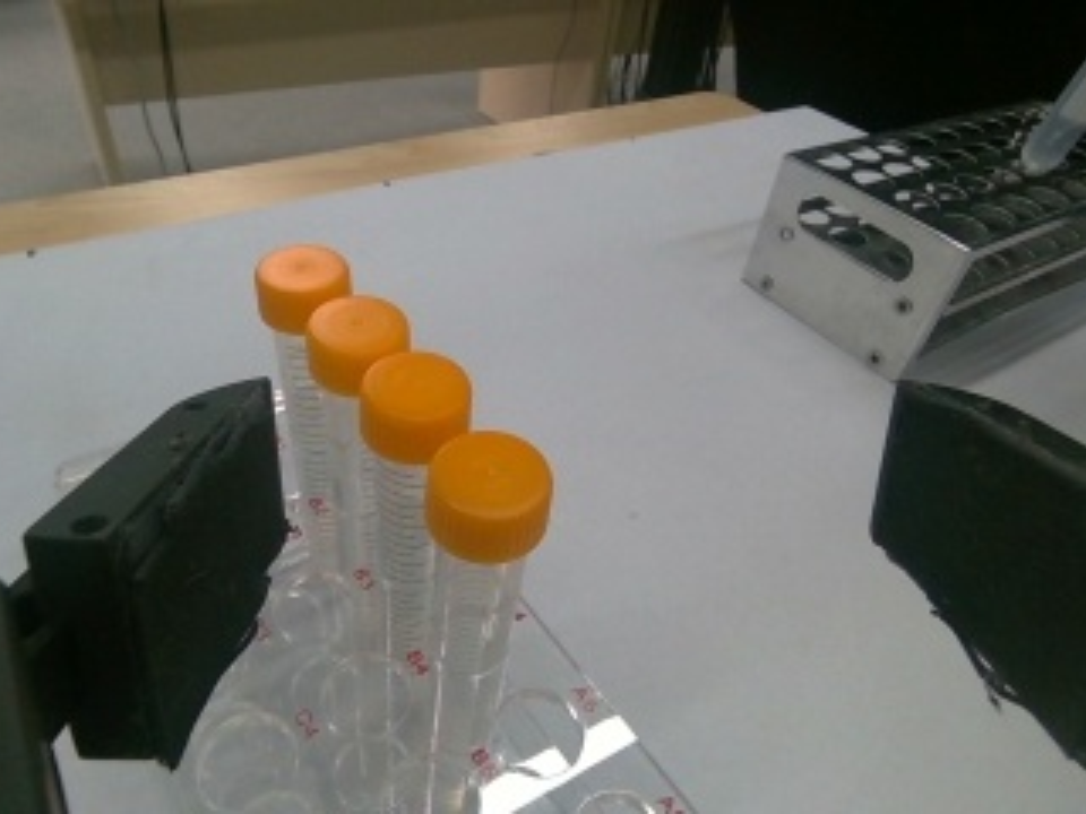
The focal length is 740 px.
Input: open gripper how much for the orange cap located at <490, 476>? I need it in inches.
Output: 0.8
Input: Give me the depth of the orange cap located at <490, 476>. I need it in inches.
Output: 4.7
